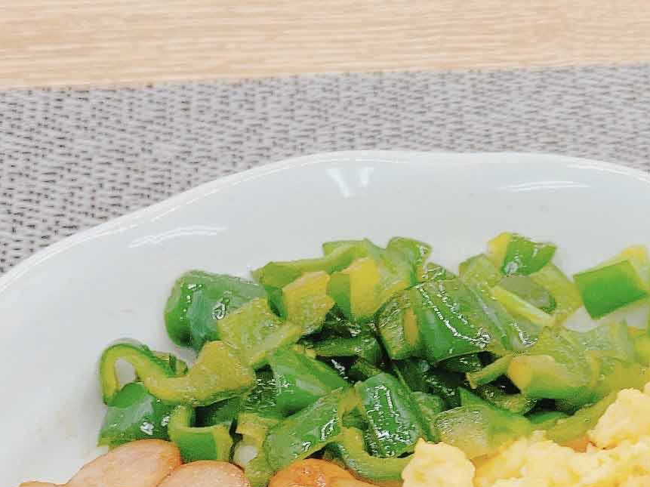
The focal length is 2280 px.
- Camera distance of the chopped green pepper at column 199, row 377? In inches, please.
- 15.5 inches
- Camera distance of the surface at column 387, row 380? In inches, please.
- 15.7 inches
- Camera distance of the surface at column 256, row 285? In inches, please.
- 16.2 inches
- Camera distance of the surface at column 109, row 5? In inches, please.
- 21.2 inches
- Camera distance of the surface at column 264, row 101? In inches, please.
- 20.0 inches
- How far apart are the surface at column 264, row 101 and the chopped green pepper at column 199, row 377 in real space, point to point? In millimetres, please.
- 131 millimetres
